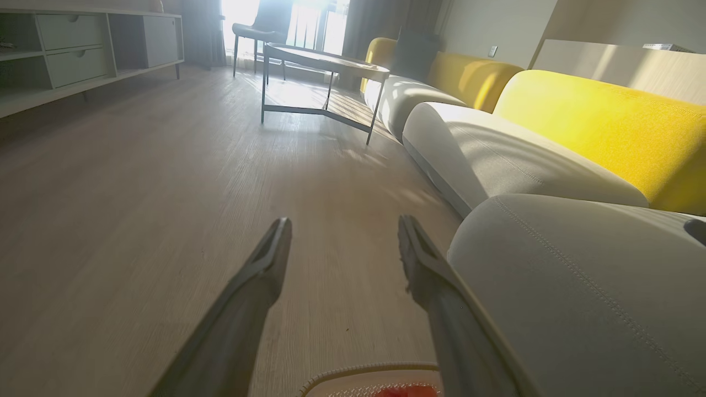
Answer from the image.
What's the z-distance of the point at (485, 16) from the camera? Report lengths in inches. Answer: About 96.6 in.
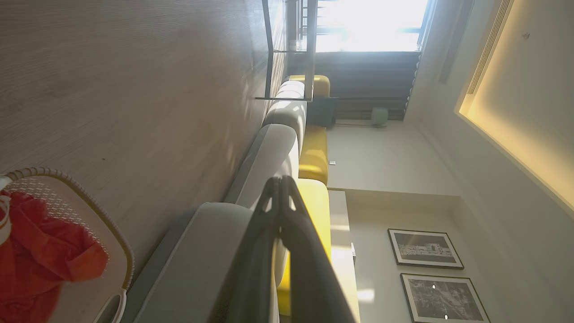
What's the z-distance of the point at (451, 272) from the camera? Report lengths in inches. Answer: About 79.0 in.
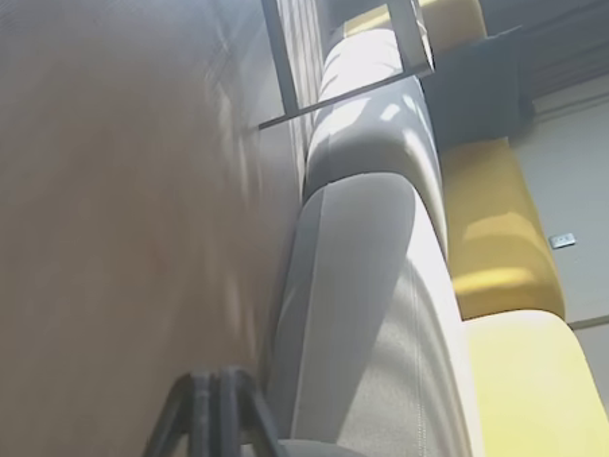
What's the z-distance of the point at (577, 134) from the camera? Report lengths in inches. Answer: About 133.7 in.
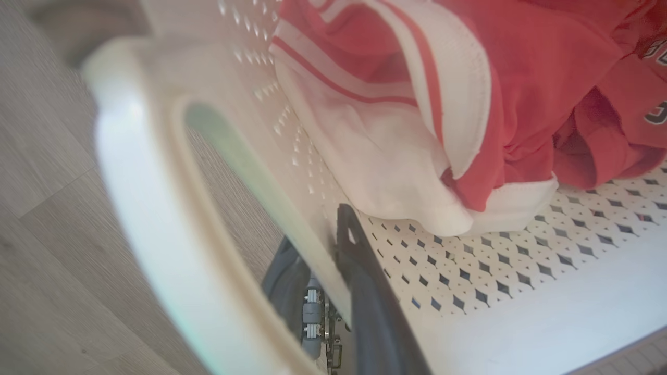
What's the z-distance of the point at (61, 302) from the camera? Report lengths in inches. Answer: About 17.9 in.
